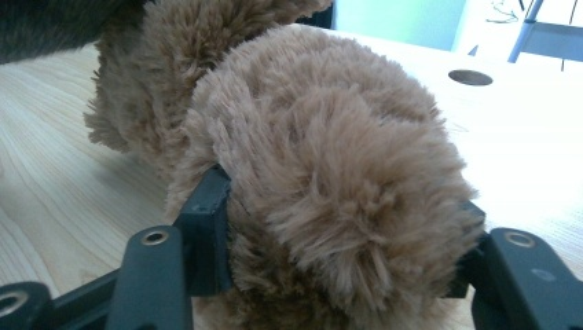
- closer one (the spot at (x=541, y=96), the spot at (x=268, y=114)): the spot at (x=268, y=114)
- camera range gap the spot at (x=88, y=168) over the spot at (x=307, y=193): 6.6 inches
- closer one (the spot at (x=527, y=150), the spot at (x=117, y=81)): the spot at (x=117, y=81)
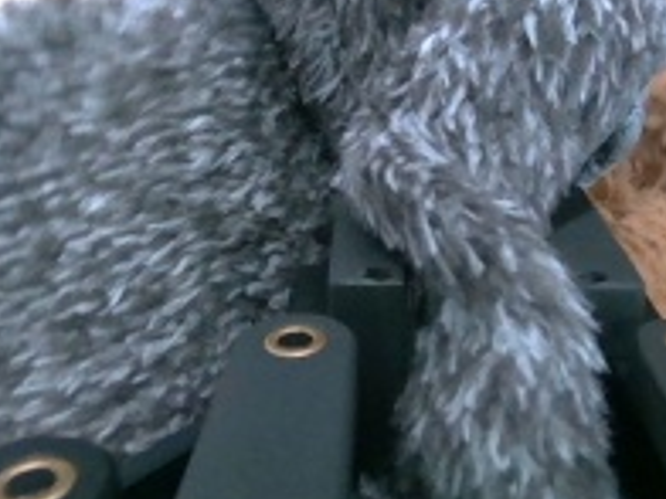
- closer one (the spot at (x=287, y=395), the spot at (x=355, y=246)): the spot at (x=287, y=395)
